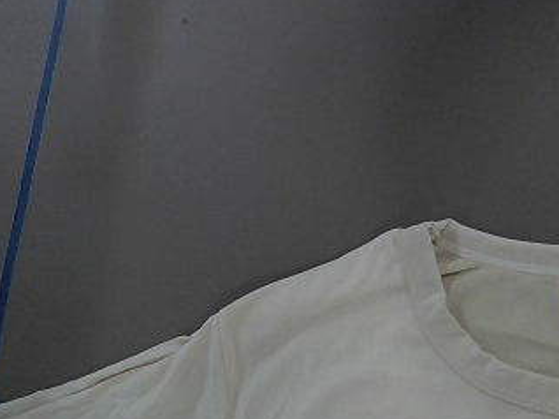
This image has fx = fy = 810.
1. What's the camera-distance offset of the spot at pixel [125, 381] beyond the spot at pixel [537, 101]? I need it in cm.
9.0 centimeters
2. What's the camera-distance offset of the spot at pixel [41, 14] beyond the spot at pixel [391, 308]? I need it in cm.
17.6 centimeters
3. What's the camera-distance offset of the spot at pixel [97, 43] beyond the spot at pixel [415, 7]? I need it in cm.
11.7 centimeters
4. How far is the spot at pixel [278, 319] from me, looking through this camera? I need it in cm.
47.2 centimeters
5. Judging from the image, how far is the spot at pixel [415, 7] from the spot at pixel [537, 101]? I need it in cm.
9.2 centimeters
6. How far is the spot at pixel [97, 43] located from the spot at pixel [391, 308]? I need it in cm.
29.8 centimeters
